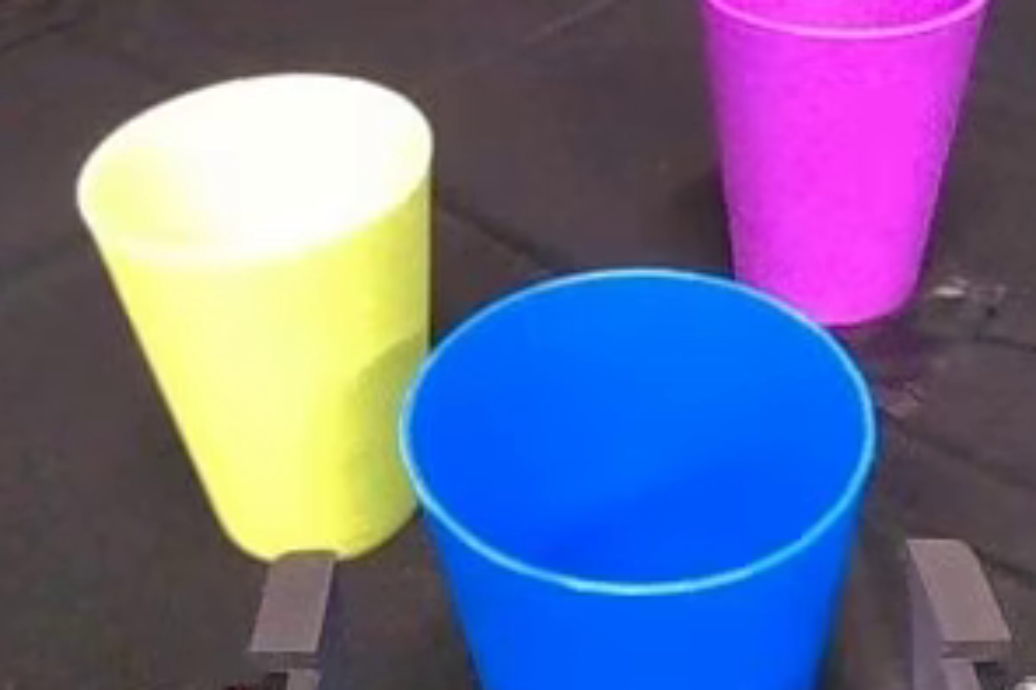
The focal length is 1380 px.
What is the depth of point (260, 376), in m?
0.238
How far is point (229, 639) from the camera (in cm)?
25.9
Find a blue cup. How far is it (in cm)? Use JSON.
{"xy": [645, 541], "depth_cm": 22.8}
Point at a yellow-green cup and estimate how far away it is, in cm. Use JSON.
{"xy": [267, 306], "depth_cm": 22.7}
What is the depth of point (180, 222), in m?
0.269
